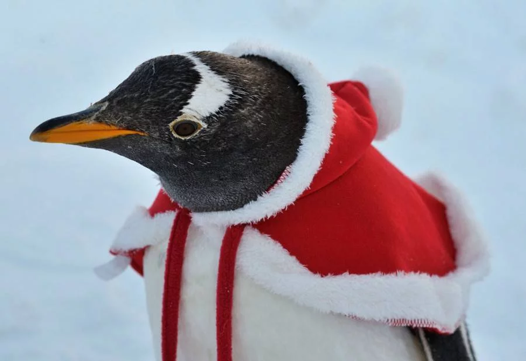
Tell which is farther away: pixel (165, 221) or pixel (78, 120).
pixel (165, 221)
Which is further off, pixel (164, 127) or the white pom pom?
white pom pom
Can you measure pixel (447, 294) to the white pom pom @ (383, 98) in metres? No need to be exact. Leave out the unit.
0.14
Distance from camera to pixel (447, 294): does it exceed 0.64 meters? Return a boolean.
False
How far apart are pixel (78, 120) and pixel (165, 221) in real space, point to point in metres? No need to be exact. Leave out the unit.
0.09
